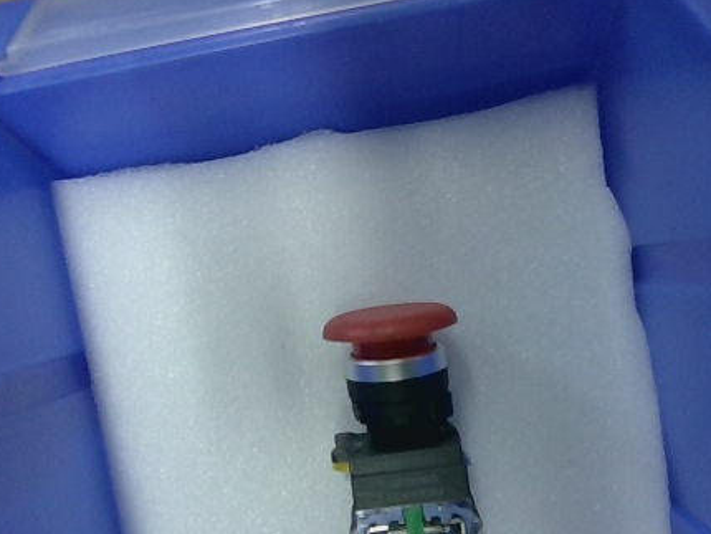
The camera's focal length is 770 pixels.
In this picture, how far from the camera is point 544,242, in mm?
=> 238 mm
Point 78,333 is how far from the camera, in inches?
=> 9.6 in
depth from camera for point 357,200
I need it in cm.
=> 24.1 cm
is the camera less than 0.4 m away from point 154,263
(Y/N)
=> Y
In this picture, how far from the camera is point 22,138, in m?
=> 0.229 m
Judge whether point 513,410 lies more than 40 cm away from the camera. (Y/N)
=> N
